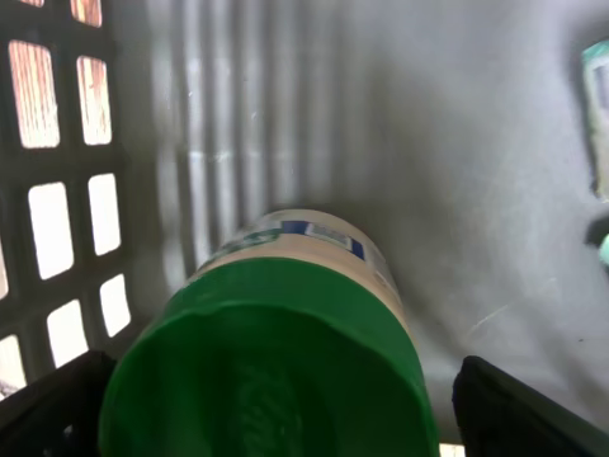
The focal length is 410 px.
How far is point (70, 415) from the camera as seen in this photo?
7.6cm

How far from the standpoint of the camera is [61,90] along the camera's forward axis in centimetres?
10.8

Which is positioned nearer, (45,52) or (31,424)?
(31,424)

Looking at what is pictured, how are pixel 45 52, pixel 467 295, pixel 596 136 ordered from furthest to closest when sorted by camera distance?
pixel 467 295 → pixel 596 136 → pixel 45 52

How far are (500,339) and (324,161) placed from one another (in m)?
0.092

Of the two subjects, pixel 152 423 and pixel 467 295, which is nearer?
pixel 152 423

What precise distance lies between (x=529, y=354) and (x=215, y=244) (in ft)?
0.406

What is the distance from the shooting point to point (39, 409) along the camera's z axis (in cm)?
6.6

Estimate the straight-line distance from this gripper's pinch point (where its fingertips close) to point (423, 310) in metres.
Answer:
0.077

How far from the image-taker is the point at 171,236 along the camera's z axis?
0.506 ft

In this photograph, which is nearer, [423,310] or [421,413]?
[421,413]

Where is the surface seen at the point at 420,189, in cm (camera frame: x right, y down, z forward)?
(4.0, -1.3, 14.5)

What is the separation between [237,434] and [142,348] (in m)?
0.024

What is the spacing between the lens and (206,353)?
0.234 feet

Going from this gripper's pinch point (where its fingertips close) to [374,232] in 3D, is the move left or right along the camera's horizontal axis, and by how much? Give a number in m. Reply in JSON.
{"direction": "right", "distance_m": 0.031}

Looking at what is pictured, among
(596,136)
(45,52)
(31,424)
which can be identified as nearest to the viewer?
(31,424)

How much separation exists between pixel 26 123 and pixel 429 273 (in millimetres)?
133

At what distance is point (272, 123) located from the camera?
144 mm

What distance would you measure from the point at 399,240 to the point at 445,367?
0.053 metres

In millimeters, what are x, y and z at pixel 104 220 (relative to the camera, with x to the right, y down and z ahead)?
(-64, -3, 129)

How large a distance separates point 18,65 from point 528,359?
185 millimetres

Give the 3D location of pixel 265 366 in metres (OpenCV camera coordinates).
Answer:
(-0.007, 0.024, 0.072)

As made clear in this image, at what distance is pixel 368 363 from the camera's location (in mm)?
69

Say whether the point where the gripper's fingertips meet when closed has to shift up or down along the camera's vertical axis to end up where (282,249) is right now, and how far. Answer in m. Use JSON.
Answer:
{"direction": "up", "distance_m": 0.029}

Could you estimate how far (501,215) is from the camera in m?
0.145

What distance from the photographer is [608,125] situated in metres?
0.124

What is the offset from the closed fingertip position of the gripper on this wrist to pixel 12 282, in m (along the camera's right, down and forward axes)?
(-0.066, -0.021, 0.002)
